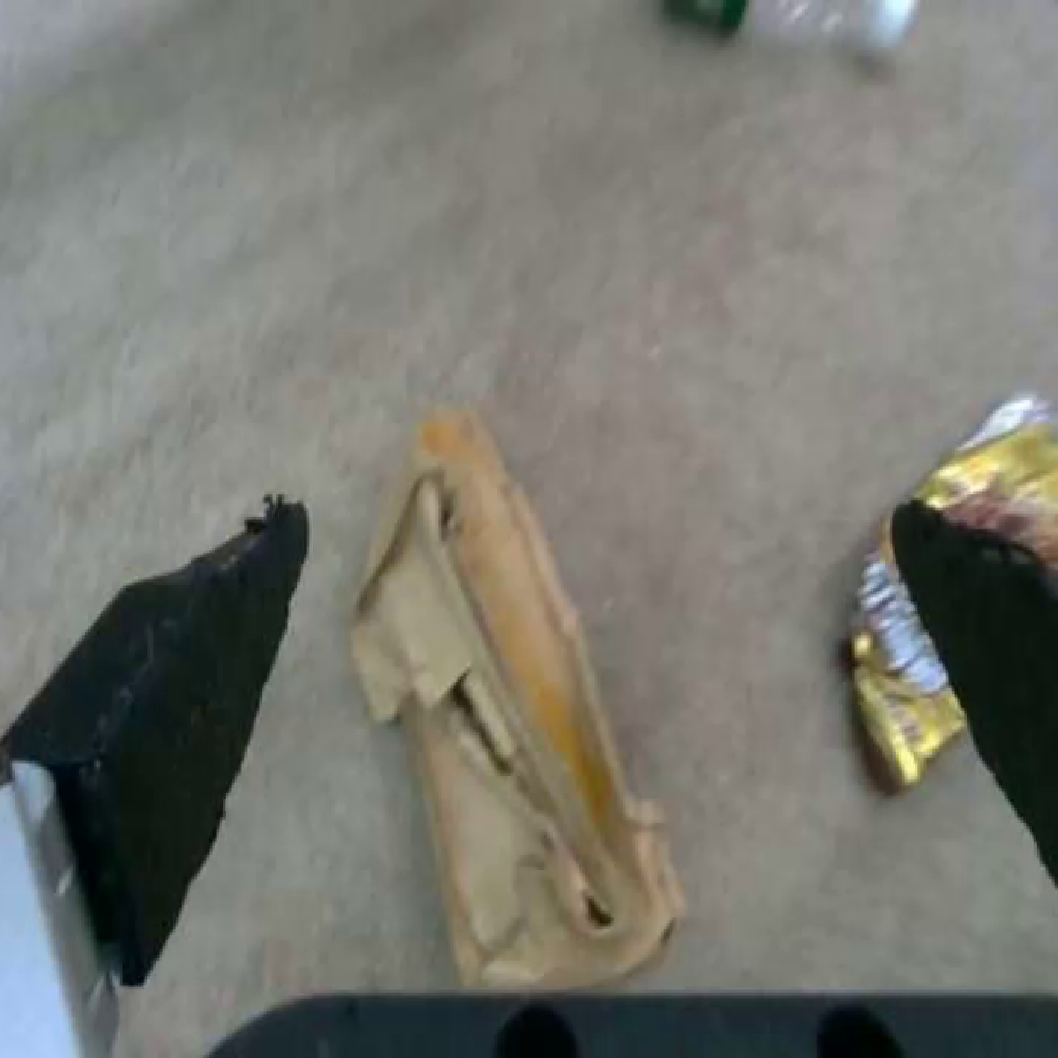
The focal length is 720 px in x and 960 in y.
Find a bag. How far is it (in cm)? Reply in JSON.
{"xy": [516, 706], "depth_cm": 26.1}
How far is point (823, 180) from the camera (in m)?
0.43
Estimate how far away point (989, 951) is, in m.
0.29
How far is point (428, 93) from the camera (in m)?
0.44
